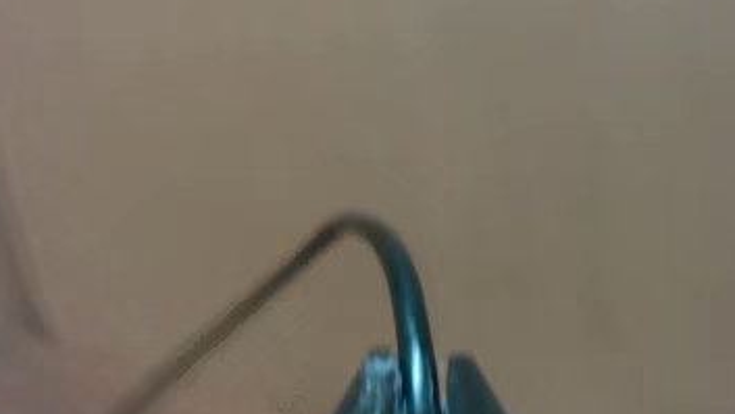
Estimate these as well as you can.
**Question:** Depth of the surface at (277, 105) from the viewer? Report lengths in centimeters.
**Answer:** The surface at (277, 105) sits about 61.2 cm away.

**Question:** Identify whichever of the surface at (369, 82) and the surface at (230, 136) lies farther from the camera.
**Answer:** The surface at (230, 136), I'd say.

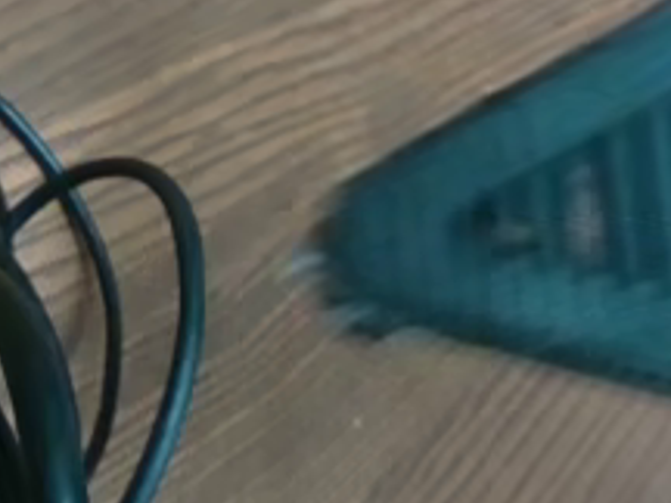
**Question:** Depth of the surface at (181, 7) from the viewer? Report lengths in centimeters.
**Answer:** The surface at (181, 7) sits about 36.4 cm away.

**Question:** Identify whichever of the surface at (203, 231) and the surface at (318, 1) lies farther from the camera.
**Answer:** The surface at (318, 1), I'd say.

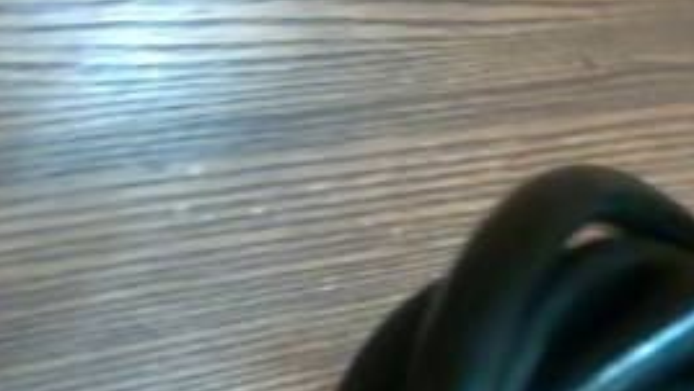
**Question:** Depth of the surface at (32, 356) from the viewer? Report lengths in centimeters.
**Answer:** The surface at (32, 356) sits about 19.9 cm away.

